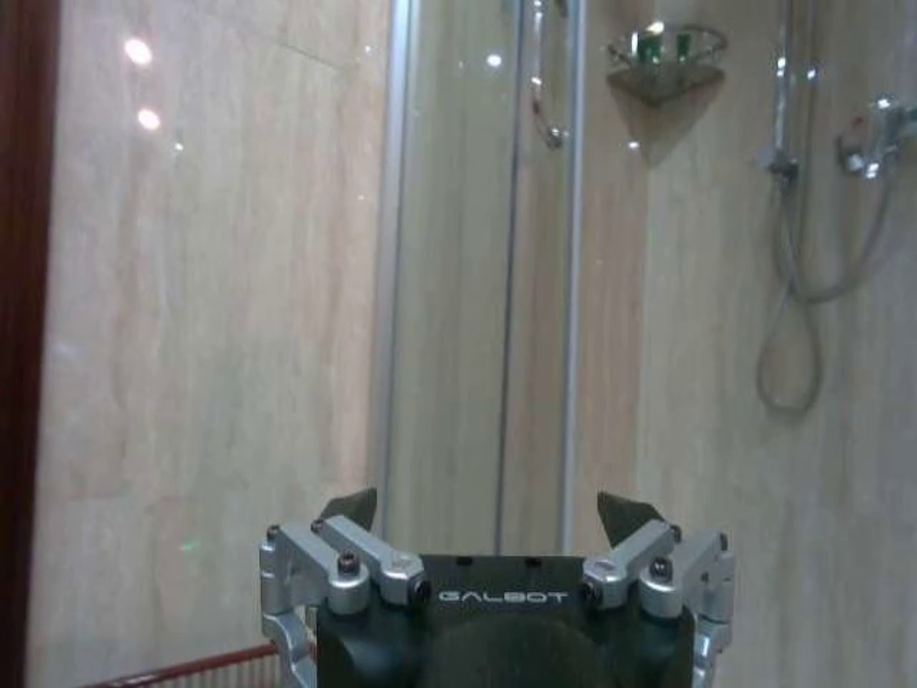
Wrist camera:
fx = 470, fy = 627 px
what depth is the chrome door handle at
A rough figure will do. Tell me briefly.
I'd say 0.60 m.
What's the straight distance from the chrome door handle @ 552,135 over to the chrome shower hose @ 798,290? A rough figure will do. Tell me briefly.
About 0.80 m, straight-line.
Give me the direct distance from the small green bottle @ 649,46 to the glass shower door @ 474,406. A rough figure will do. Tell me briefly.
Roughly 1.06 m in a straight line.
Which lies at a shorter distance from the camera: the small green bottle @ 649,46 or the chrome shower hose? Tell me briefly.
Should be the chrome shower hose.
